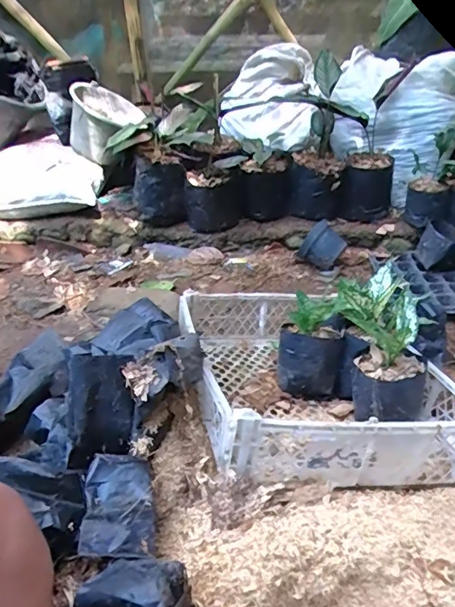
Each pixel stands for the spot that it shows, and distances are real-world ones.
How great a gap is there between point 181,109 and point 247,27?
1428 mm

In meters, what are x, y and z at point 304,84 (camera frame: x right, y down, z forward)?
(0.266, -0.758, 1.657)

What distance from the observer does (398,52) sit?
4.839 feet

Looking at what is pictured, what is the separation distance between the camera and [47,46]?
1.483 metres

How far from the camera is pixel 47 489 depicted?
2.055 feet

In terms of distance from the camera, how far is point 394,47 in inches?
58.87

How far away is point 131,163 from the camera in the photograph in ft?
5.124

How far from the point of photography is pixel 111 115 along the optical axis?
61.70 inches

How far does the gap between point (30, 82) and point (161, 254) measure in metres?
0.767

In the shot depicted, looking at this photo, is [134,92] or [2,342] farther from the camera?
[134,92]

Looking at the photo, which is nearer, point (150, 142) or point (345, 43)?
point (150, 142)

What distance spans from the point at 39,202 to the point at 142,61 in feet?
2.282

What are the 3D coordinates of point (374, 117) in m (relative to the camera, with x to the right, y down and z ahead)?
(0.428, -0.542, 1.394)

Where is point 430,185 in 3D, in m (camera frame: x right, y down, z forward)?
(0.580, -0.336, 1.368)

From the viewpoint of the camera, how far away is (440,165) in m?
1.422

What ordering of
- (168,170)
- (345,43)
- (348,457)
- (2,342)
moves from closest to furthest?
(348,457)
(2,342)
(168,170)
(345,43)

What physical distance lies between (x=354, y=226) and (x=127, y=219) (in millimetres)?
687

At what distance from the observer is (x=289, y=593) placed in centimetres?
54.0

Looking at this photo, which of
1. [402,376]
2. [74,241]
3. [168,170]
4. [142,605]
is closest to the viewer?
[142,605]

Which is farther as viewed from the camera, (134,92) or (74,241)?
(134,92)

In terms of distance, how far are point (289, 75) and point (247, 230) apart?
1.964ft

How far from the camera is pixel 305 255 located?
1348mm

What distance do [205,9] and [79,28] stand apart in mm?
789
